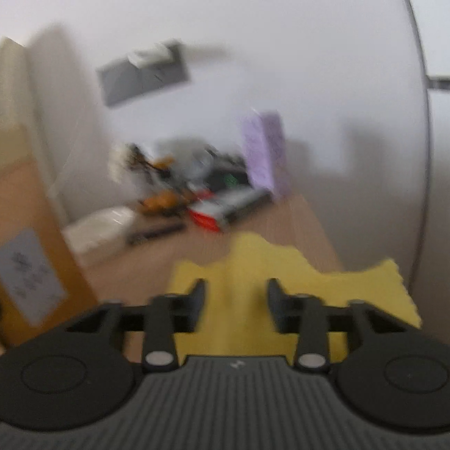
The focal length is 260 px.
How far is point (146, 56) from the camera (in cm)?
32.6
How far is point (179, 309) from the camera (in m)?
0.087
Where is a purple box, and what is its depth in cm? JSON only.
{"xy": [262, 128], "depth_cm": 29.5}
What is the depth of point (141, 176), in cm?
44.2
